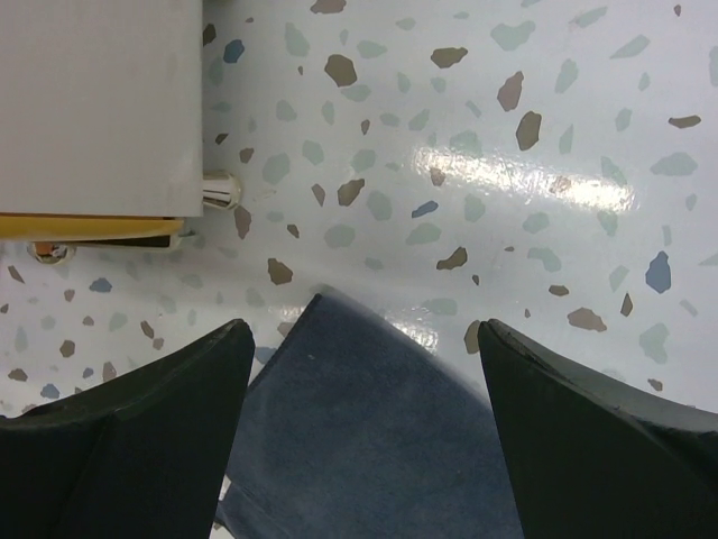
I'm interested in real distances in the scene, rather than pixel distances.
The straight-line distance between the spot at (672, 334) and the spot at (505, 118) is 15 cm.
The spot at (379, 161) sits 26 cm from the camera.
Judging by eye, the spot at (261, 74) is 27 cm from the camera.
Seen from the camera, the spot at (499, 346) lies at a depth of 13 cm.
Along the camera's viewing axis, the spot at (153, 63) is 16 cm out.
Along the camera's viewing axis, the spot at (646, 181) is 23 cm out.
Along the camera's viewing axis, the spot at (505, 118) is 24 cm out.
